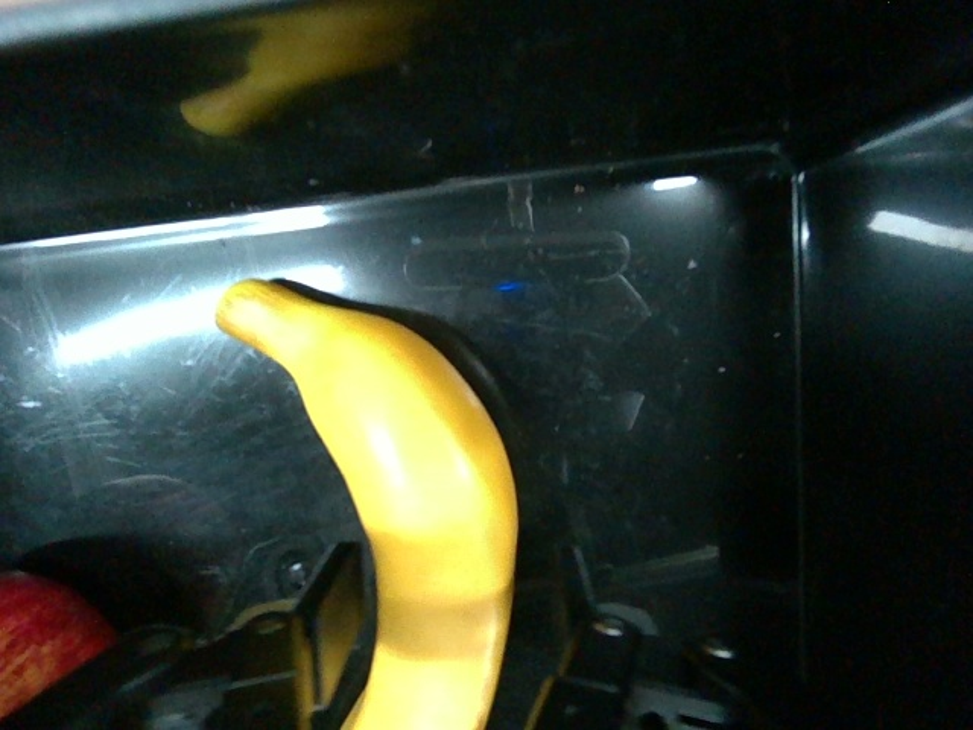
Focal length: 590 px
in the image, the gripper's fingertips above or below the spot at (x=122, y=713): above
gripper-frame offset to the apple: 106 millimeters to the left, 6 millimeters down and 10 millimeters back
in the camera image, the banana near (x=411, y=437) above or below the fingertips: above
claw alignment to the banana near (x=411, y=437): 7 millimeters to the left and 51 millimeters up
